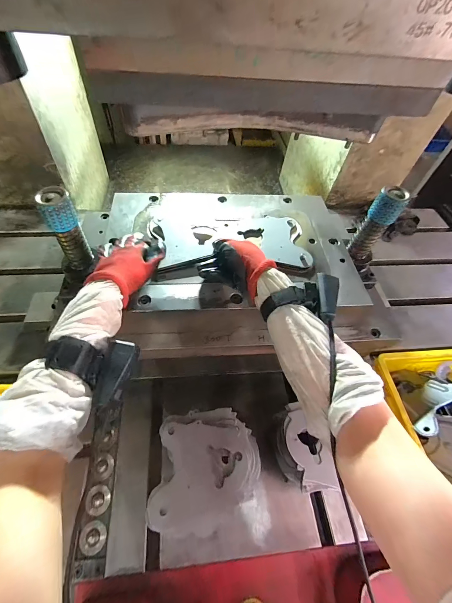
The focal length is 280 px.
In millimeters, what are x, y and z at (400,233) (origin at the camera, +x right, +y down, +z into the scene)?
(633, -256, 1017)

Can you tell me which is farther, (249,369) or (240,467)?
(249,369)

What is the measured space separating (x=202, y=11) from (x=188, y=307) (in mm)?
360

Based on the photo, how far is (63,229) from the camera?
41.2 centimetres

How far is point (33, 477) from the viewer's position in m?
0.240

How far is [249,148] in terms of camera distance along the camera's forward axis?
1.839 meters

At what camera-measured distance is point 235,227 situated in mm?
547

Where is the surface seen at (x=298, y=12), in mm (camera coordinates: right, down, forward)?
(38, -153, 135)

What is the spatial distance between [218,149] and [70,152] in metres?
1.172

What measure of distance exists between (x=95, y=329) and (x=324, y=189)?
1.018 metres

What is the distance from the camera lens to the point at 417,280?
0.887 m

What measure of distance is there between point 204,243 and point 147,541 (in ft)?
1.719

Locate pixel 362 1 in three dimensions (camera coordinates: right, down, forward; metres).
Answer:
(0.071, -0.156, 0.134)

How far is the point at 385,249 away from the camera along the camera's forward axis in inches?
39.56

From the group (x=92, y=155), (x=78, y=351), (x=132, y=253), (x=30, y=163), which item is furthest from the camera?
(x=92, y=155)

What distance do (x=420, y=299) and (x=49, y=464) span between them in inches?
33.99

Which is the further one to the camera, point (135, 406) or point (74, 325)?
point (135, 406)

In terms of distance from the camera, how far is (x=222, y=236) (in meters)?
0.524

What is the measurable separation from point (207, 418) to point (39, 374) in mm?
286

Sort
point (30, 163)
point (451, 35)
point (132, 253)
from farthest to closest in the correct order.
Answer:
point (30, 163) → point (132, 253) → point (451, 35)

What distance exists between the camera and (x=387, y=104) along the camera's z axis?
262mm

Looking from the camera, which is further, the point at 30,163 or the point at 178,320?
the point at 30,163

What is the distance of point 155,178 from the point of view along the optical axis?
149.9 centimetres
